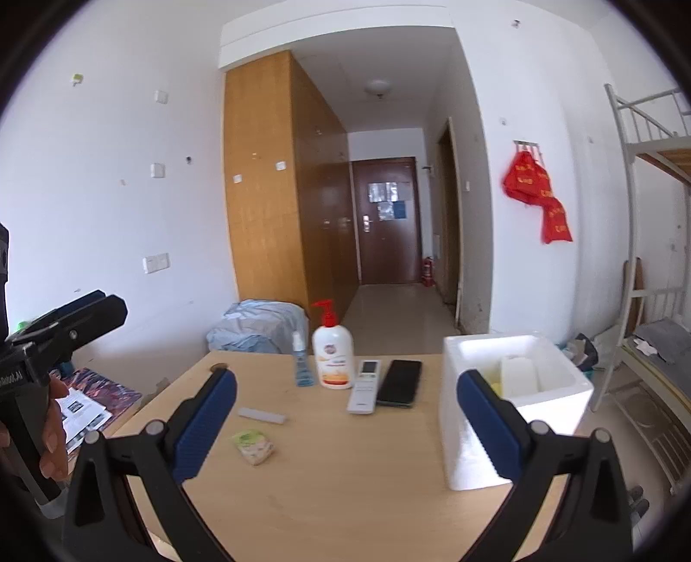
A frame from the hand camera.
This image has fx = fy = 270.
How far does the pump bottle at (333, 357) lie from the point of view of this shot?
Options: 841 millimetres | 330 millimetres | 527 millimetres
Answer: 527 millimetres
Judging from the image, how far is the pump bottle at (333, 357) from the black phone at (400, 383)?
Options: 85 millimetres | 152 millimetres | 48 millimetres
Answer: 152 millimetres
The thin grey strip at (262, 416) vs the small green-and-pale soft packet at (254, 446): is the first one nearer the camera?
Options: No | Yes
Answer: No
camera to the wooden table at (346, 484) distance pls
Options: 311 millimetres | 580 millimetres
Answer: 311 millimetres
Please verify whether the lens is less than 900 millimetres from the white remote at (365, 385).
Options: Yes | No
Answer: Yes
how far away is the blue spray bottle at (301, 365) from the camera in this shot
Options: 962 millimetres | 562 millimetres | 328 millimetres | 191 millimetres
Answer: 562 millimetres
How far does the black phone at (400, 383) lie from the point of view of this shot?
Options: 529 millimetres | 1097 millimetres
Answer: 529 millimetres
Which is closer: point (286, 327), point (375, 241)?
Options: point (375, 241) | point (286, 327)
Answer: point (286, 327)
